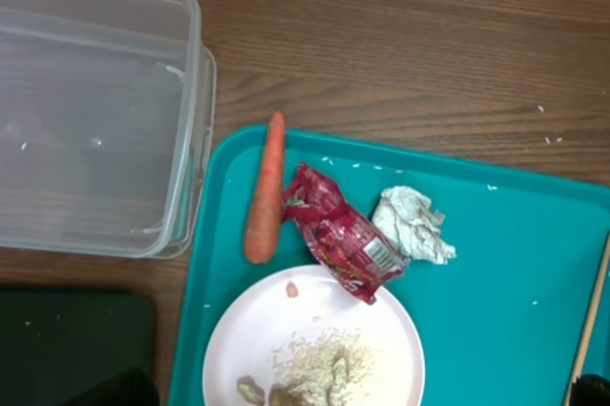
The side of the image the white tissue at <406, 222> must move toward to reach the plate at <271, 318> is the left.
In image terms, the vertical direction the red wrapper at <350, 248> must move to reach the plate at <271, 318> is down.
The gripper lines up with the red wrapper at <350, 248> by moving to the left.
The way the white tissue at <406, 222> must go, vertically in the frame, to land at the plate at <271, 318> is down.
